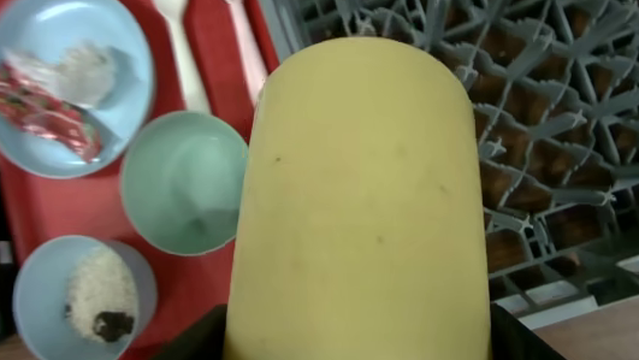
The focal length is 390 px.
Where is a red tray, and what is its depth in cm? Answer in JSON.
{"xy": [55, 207], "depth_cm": 38.4}
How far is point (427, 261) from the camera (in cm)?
7.7
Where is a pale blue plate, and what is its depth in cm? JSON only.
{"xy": [64, 13], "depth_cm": 37.5}
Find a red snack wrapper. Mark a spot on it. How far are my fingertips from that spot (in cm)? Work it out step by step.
Where the fingertips would meet: pixel (355, 324), depth ~ 9.5 cm
Red snack wrapper: pixel (40, 114), depth ~ 36.9 cm
Forward = object depth - fingertip depth = 36.9 - 9.5 = 27.4 cm
Right of the fingertips ~ -30.1 cm
Down from the fingertips ~ -9.8 cm
Straight-line distance = sqrt(forward**2 + right**2 + down**2) = sqrt(27.4**2 + (-30.1)**2 + (-9.8)**2) = 41.9 cm
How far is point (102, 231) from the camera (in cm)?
37.7
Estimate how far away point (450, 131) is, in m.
0.094
